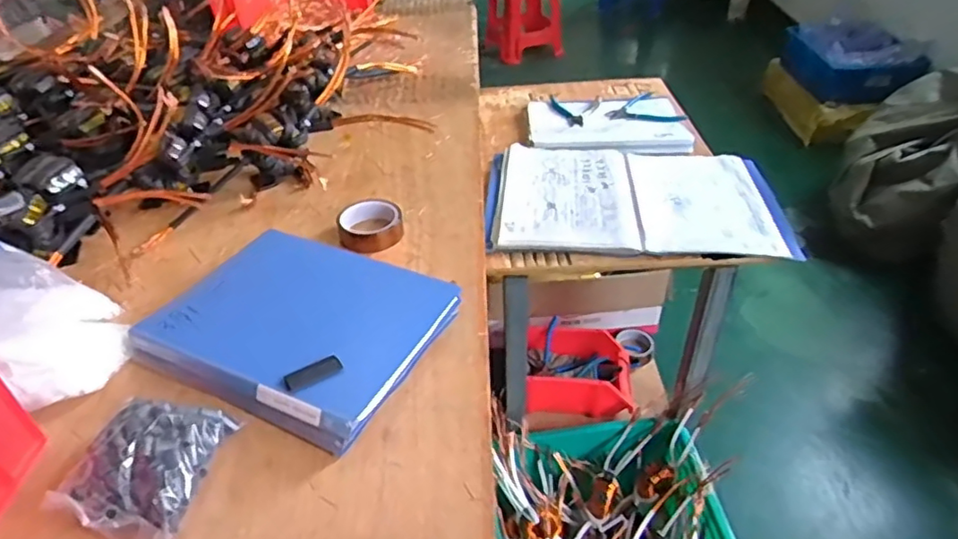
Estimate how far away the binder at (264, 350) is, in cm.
71.5
